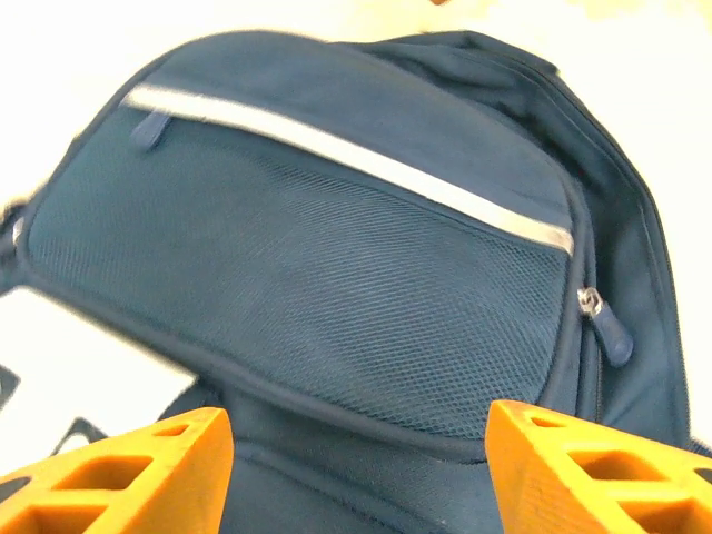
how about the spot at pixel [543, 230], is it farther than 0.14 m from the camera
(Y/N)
Y
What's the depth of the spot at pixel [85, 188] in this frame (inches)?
about 8.0 in
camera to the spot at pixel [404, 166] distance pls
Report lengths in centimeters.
about 18.3 cm
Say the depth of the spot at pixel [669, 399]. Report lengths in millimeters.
about 180 mm
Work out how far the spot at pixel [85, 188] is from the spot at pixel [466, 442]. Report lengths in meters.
about 0.198 m
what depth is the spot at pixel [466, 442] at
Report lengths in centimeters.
about 14.0 cm
